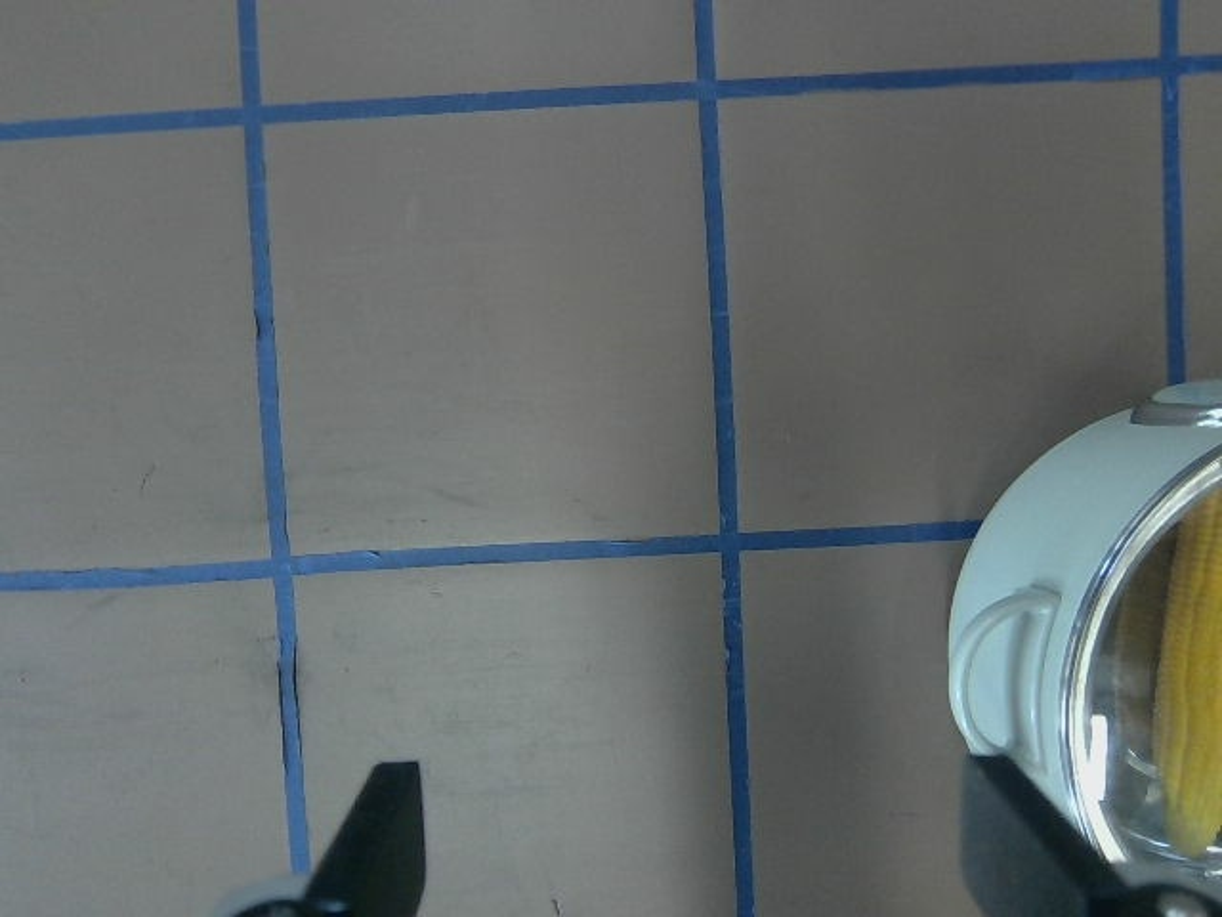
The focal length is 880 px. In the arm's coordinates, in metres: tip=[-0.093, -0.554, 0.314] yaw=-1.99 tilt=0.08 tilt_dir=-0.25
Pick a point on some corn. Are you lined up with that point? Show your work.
Corn: pixel (1190, 658)
Going straight down, the gripper lands at: (648, 554)
Offset right in the picture ≈ 0.243 m
Offset up in the picture ≈ -0.039 m
Picture right, in the arm's axes = (cos(yaw), sin(yaw)) = (cos(-1.99), sin(-1.99)) = (-0.407, -0.913)
Picture up, in the arm's axes = (-sin(yaw), cos(yaw)) = (0.913, -0.407)
Move = offset right × picture right + offset up × picture up = 0.243 × (-0.407, -0.913) + (-0.039) × (0.913, -0.407) = (-0.135, -0.206) m
Target = tip + move = (-0.093, -0.554) + (-0.135, -0.206) = (-0.228, -0.760) m
Length of the move = √((-0.135)² + (-0.206)²) = 0.246 m
Lined up (within 0.02 m)? 0.246 ≥ 0.02, so no
